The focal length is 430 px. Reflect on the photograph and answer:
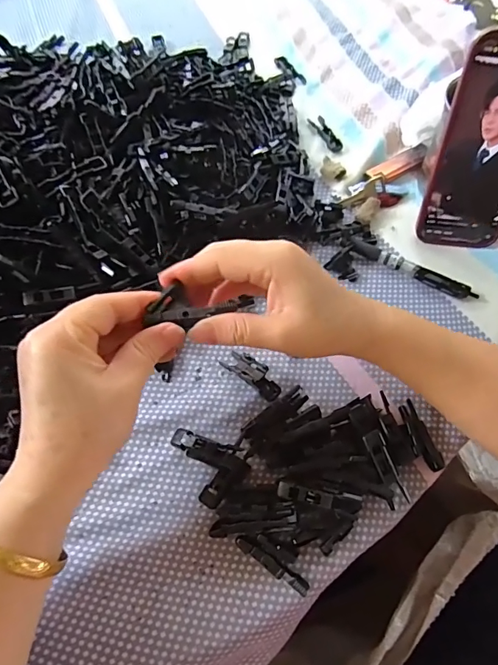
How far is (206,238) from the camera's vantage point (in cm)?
39.1

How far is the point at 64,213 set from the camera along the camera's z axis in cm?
37.0

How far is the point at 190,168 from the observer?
0.42 metres

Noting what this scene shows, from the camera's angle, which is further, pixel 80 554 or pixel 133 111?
pixel 133 111

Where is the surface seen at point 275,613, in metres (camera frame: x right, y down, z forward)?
(0.017, 0.181, 0.260)

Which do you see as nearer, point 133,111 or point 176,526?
point 176,526

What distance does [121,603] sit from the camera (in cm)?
26.9

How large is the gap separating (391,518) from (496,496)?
0.21 metres

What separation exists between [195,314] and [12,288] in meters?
0.17

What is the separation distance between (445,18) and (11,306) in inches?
25.89

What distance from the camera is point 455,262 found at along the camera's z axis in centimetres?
39.5

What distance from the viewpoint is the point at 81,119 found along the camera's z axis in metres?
0.43

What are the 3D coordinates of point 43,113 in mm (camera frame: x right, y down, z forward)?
(-177, -188, 426)

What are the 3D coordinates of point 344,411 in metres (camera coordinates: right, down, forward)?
(0.068, 0.057, 0.297)

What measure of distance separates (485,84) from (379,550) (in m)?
0.73

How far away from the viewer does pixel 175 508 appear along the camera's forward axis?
0.30 metres

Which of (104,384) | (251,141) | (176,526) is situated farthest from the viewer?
(251,141)

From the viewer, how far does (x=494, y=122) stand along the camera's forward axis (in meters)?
0.33

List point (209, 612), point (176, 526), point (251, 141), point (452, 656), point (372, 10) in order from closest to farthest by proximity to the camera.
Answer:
point (209, 612) → point (176, 526) → point (251, 141) → point (452, 656) → point (372, 10)

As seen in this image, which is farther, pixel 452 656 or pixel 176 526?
pixel 452 656

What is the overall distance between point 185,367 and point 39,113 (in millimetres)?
263

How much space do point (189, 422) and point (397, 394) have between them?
0.16m

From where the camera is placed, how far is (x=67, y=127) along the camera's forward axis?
42.9cm
